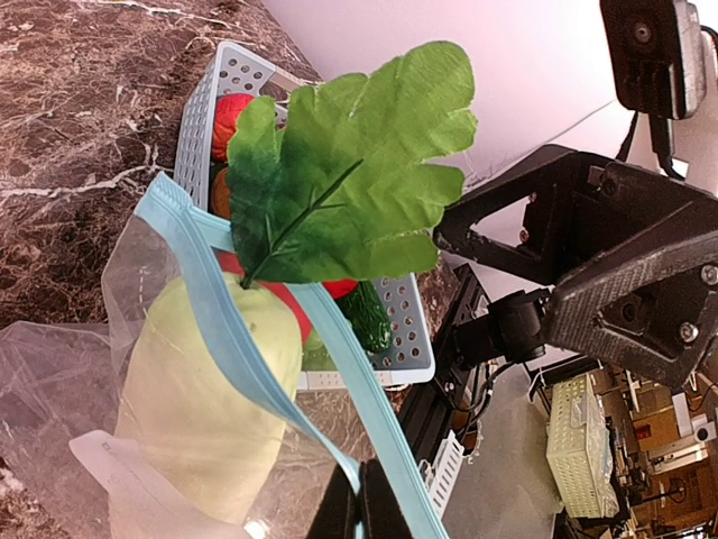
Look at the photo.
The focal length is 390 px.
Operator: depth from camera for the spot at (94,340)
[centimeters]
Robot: Around 20.3 cm.
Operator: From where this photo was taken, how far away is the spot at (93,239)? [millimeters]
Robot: Roughly 228 mm.
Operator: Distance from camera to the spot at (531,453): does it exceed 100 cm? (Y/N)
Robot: N
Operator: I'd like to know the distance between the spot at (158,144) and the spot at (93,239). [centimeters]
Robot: ~11.6 cm
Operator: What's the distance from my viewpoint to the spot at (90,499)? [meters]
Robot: 0.159 m or so.
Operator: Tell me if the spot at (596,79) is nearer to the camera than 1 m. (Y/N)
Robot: Y
